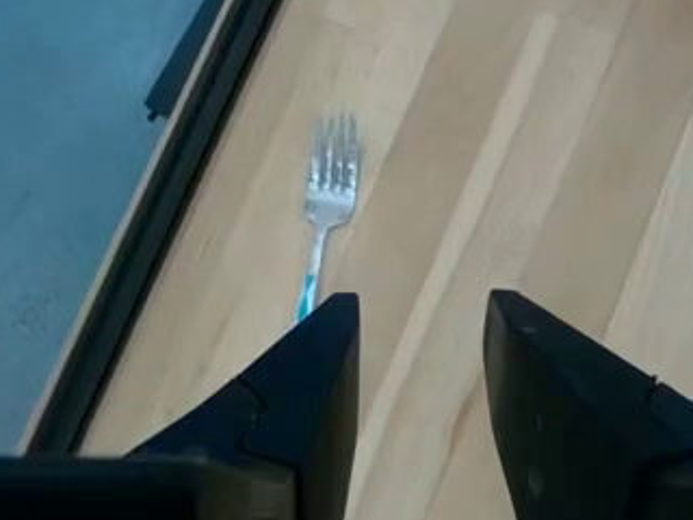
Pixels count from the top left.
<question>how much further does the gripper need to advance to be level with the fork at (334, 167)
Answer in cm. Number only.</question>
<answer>28.1</answer>
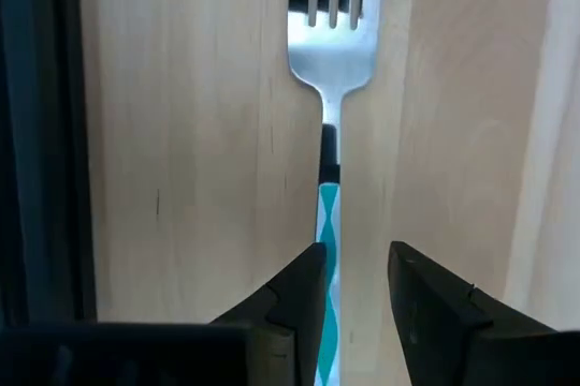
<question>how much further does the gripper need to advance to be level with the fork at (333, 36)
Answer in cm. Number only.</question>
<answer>1.7</answer>
